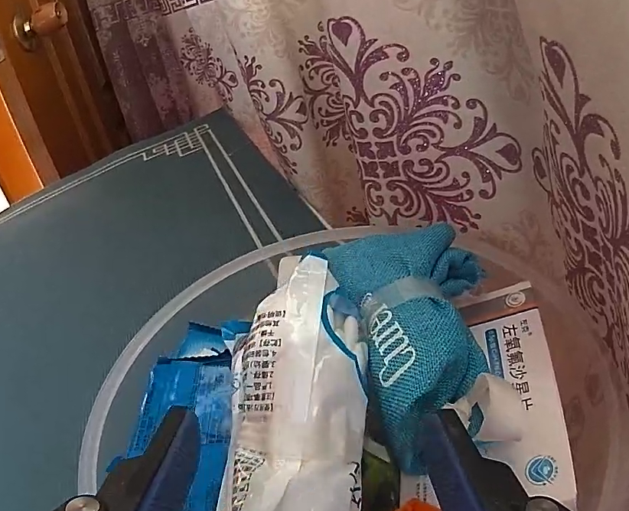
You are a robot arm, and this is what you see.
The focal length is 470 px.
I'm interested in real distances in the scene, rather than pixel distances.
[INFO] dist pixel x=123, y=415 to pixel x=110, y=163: 41.7 cm.
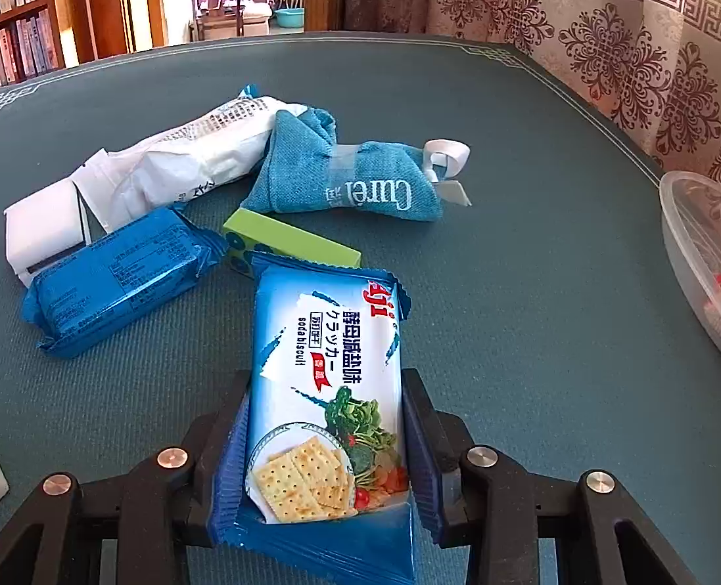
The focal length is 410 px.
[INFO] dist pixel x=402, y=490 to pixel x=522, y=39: 61.5 cm.
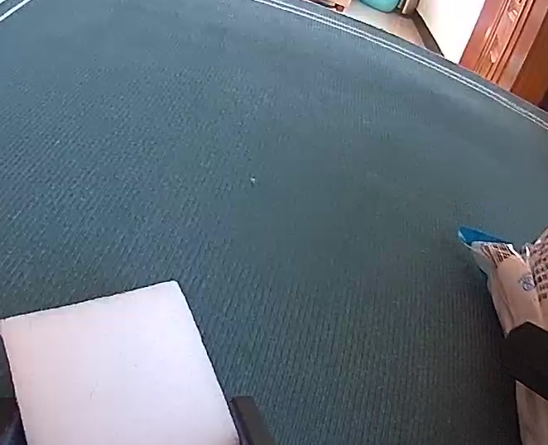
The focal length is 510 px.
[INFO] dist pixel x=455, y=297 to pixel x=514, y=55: 53.5 cm.
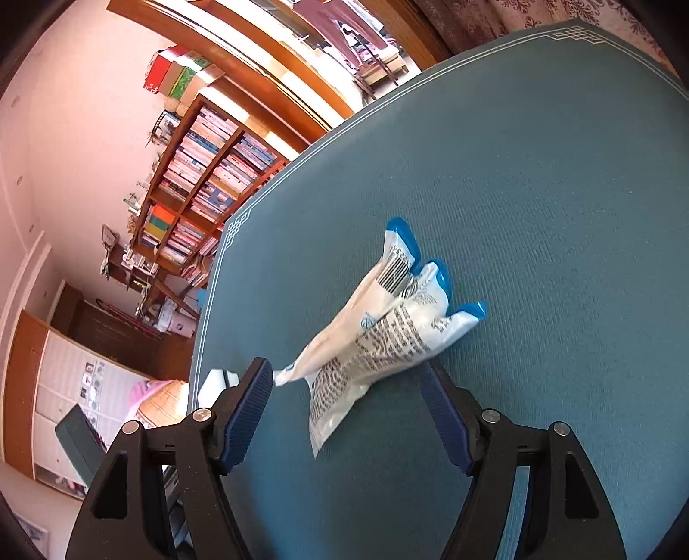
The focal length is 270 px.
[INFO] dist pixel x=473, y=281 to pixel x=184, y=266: 227.9 cm.
